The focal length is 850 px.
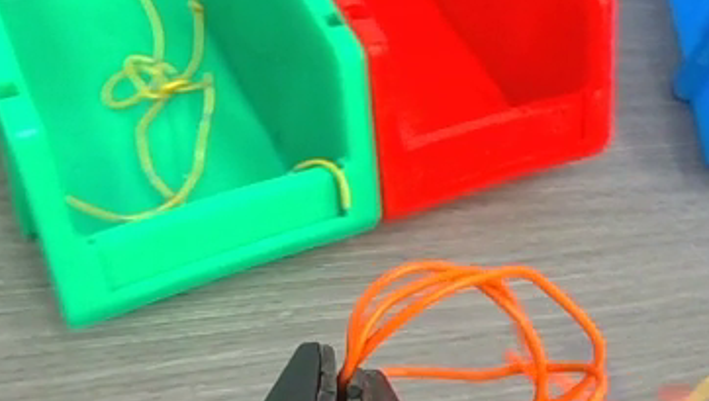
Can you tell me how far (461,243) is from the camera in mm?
363

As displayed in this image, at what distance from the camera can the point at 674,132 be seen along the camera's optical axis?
1.429 feet

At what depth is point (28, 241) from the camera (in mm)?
316

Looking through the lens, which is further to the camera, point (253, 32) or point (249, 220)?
point (253, 32)

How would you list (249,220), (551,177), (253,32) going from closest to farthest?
(249,220)
(253,32)
(551,177)

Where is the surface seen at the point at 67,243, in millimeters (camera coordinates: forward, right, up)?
(263, -89, -14)

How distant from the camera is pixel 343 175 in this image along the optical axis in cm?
30.8

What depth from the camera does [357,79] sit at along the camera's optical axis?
30.3cm

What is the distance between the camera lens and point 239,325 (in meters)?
0.316

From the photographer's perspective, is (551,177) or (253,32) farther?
(551,177)

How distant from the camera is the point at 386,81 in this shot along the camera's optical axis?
309 millimetres

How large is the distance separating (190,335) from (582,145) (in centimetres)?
18.5

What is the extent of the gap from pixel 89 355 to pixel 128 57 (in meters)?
0.128

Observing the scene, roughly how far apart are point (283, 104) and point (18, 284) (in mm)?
122

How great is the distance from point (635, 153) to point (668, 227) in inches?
1.72

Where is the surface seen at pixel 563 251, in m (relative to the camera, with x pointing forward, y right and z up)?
(0.373, 0.092, -0.023)

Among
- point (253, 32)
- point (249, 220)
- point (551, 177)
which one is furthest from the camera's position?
point (551, 177)

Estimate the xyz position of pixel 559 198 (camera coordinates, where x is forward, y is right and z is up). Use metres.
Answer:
(0.391, 0.094, 0.000)

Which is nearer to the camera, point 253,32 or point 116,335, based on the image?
point 116,335

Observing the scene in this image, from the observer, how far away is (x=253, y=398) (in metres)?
0.301

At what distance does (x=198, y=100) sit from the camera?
0.369 m

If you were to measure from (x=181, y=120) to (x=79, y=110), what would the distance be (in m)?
0.041

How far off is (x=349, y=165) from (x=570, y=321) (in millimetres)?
121
